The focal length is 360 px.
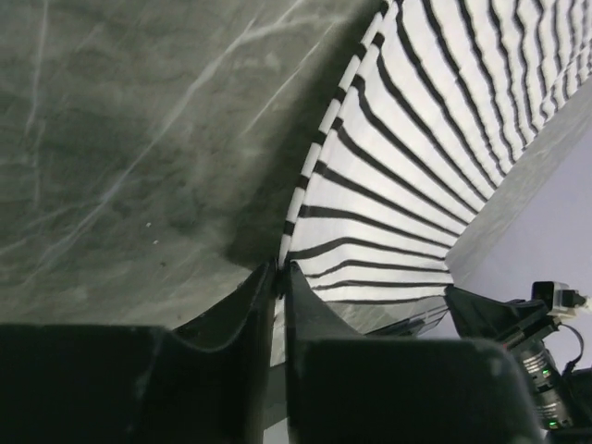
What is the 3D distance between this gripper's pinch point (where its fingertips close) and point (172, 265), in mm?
54

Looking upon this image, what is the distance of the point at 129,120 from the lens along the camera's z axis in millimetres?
116

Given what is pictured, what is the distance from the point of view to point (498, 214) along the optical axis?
575 mm

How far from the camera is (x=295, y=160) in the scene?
180mm

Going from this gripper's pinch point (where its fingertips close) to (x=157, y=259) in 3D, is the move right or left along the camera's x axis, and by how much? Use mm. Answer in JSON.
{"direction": "left", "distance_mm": 54}

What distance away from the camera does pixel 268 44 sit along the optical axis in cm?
13.2

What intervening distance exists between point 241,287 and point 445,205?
1.008 ft

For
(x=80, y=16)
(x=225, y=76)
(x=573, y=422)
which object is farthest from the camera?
(x=573, y=422)

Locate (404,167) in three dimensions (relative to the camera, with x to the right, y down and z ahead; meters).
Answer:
(0.077, -0.040, 0.254)

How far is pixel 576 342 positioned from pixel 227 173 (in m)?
0.80

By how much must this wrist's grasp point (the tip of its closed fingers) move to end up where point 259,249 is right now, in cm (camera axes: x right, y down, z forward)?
(-1.4, -0.4, 5.6)

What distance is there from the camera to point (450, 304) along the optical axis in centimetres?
46.2

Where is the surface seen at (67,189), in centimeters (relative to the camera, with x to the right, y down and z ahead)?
(-7.3, -1.1, 11.6)

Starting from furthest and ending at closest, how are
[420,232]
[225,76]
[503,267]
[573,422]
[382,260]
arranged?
[503,267] → [573,422] → [420,232] → [382,260] → [225,76]

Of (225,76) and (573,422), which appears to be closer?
(225,76)

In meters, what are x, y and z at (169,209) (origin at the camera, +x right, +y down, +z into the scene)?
(-0.051, -0.006, 0.148)

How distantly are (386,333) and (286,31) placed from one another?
0.48 m

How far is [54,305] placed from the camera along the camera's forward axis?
138mm

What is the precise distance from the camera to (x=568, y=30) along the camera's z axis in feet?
1.01

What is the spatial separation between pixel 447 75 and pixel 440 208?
169mm

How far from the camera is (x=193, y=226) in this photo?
0.529ft

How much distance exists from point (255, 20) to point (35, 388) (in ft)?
0.41

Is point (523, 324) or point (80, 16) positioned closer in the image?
point (80, 16)

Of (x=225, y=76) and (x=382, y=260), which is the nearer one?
(x=225, y=76)

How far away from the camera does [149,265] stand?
6.21 inches

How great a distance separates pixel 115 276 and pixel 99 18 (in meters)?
0.10

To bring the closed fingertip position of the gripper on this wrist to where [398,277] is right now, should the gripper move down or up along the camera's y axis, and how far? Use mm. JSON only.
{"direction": "down", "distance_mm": 39}
